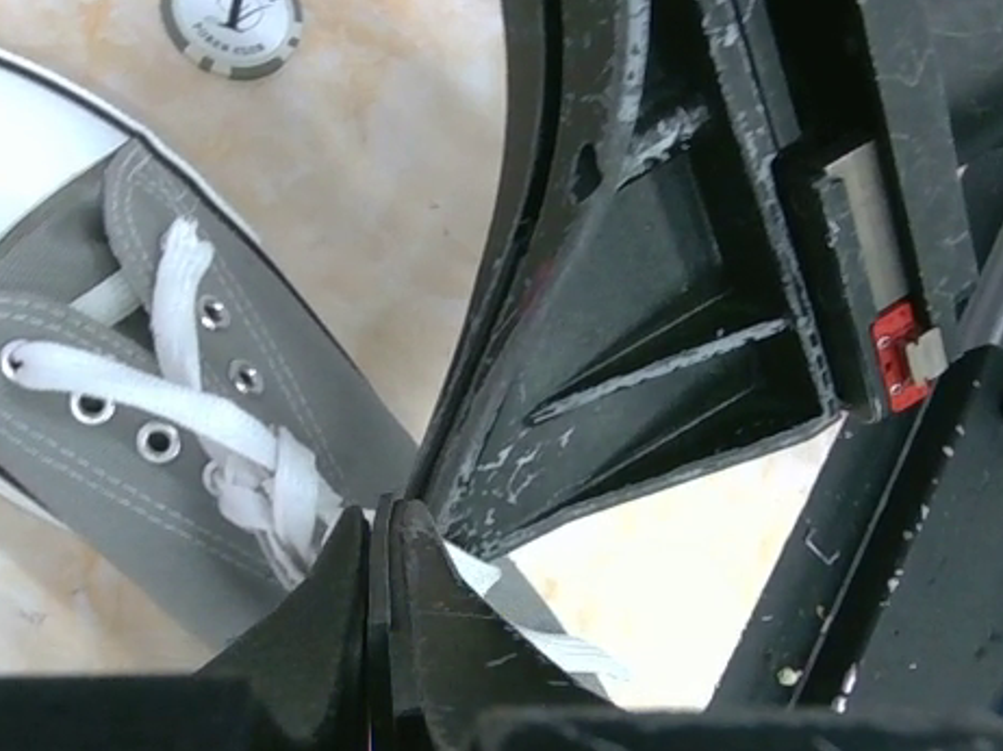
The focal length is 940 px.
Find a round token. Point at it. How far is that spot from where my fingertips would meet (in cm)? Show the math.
Where the fingertips would meet: pixel (387, 526), depth ≈ 14.9 cm
Round token: pixel (231, 7), depth ≈ 26.6 cm
Forward = object depth - fingertip depth = 26.6 - 14.9 = 11.7 cm
Right of the fingertips ≈ -4.4 cm
Down from the fingertips ≈ -13.2 cm
Distance = √(forward² + right² + down²) = √(11.7² + (-4.4)² + (-13.2)²) = 18.2 cm
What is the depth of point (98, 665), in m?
0.231
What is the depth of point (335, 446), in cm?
21.3
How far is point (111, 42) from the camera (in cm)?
25.6
